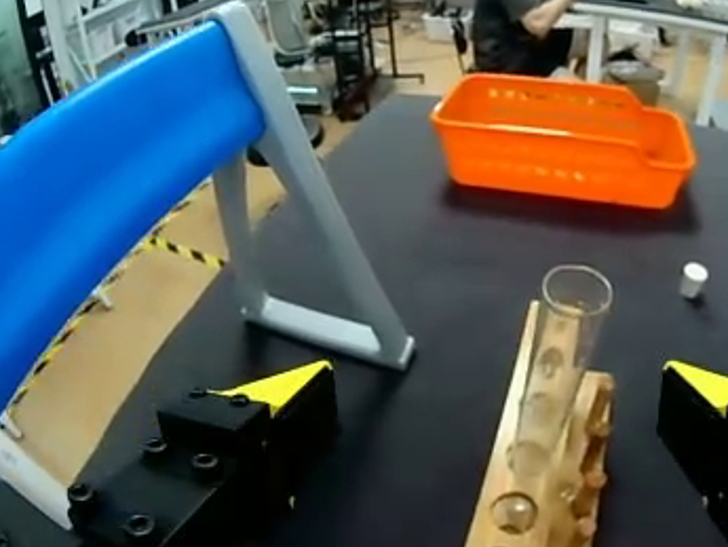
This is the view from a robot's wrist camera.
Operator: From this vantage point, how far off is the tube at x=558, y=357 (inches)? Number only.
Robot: 5
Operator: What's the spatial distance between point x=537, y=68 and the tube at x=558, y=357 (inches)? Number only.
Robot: 74
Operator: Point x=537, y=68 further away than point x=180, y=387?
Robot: Yes.
